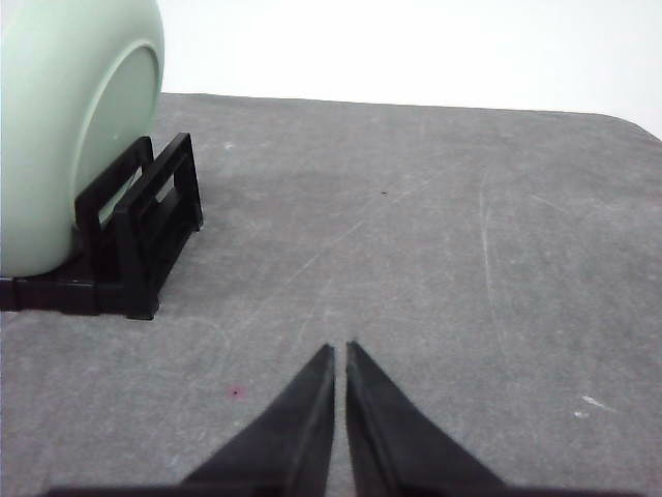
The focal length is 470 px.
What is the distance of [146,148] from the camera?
1.118ft

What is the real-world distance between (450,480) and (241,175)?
16.92 inches

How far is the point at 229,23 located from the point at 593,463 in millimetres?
632

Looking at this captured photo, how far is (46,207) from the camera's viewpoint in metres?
0.232

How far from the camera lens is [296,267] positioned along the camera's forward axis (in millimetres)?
345

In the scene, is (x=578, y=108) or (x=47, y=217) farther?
(x=578, y=108)

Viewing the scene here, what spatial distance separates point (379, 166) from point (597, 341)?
0.924 ft

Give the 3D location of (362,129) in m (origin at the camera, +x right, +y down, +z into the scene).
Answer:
(0.029, -0.149, 0.595)

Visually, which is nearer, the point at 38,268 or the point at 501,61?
the point at 38,268

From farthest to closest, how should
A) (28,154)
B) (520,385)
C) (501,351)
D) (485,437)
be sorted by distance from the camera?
1. (501,351)
2. (520,385)
3. (485,437)
4. (28,154)

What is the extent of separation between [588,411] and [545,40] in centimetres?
54.5

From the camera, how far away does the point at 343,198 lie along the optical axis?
1.438ft

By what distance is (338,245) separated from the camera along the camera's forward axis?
372 millimetres

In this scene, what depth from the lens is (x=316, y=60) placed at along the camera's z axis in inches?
25.76

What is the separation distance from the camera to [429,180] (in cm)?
48.0

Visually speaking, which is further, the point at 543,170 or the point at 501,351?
the point at 543,170

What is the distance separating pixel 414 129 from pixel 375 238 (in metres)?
0.269

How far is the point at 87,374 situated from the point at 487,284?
261 millimetres

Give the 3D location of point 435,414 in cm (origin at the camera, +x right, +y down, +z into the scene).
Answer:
(5.0, 8.7, 24.4)

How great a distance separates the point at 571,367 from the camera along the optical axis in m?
0.276

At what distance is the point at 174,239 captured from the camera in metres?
0.339

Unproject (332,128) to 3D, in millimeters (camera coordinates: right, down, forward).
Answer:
(-9, -149, 590)

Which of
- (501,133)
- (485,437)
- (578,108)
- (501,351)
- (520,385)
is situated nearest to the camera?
(485,437)
